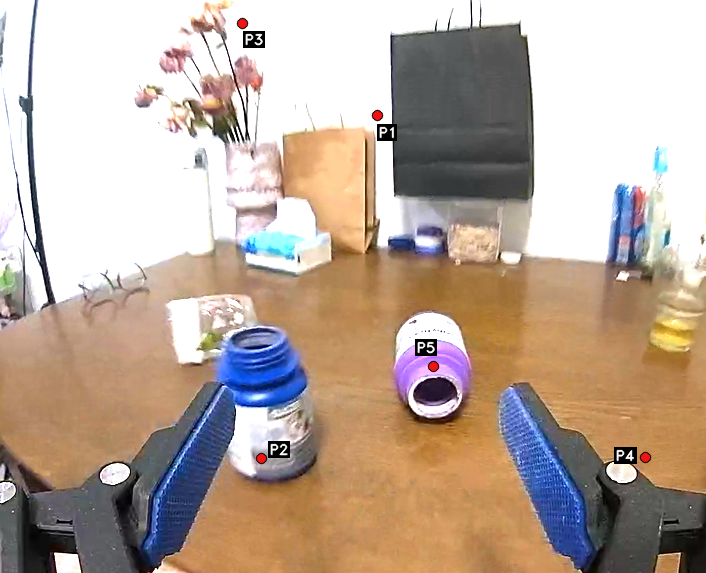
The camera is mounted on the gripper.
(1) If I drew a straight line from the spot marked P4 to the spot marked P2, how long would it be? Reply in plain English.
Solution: About 11.3 inches.
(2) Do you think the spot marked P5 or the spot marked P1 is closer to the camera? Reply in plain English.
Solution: I'd say the spot marked P5.
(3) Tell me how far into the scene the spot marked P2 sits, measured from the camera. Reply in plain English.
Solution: Its depth is about 10.5 inches.
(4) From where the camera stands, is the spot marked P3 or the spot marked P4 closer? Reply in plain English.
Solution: Looks like the spot marked P4.
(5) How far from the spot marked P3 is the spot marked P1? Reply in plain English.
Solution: About 17.5 inches.
